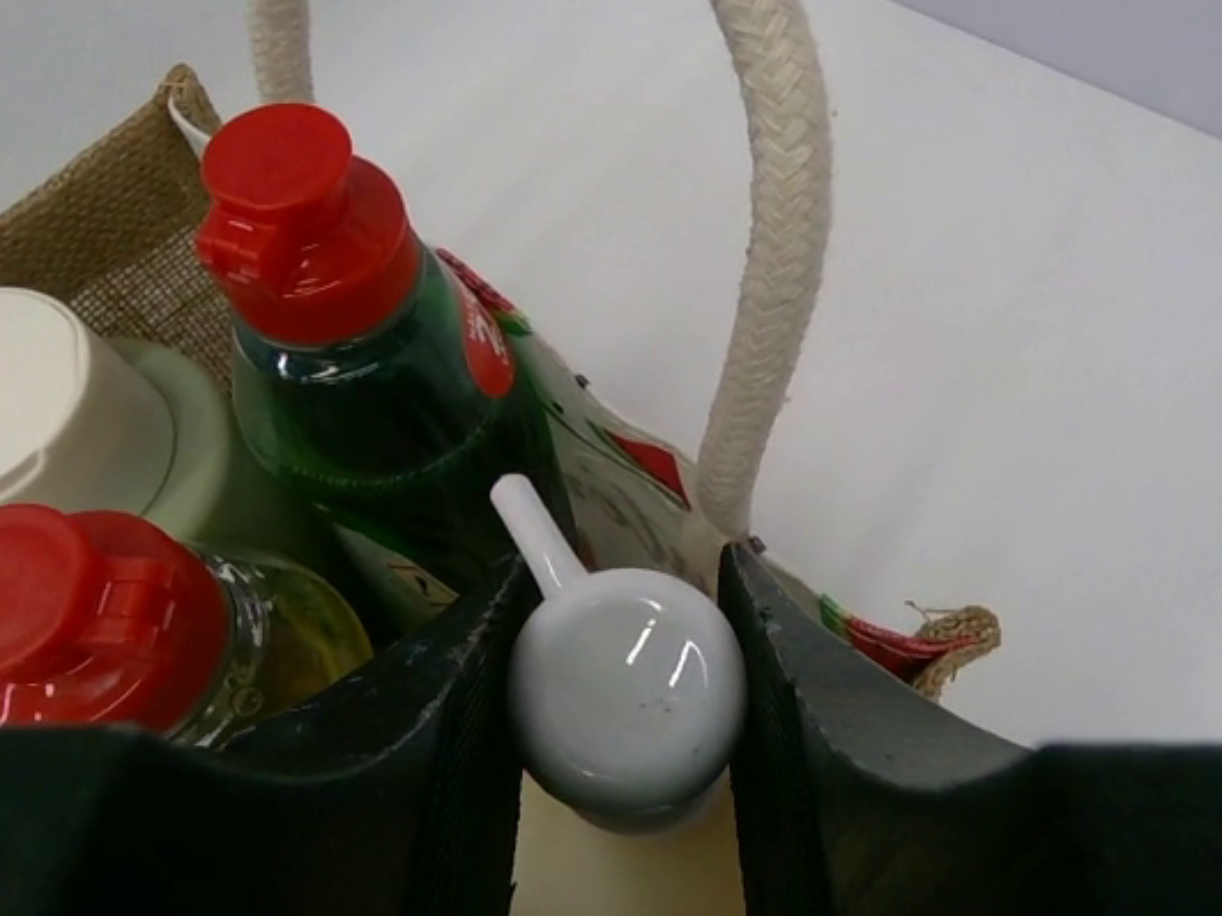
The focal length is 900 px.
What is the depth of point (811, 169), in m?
0.106
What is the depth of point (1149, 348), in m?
0.357
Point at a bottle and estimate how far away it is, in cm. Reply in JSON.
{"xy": [383, 394], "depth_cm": 14.5}
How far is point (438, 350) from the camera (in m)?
0.149
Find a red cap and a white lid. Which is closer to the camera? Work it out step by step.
Red cap: pixel (307, 238), depth ≈ 12.3 cm
White lid: pixel (31, 410), depth ≈ 16.6 cm
Depths: 12.3 < 16.6
Closer: red cap
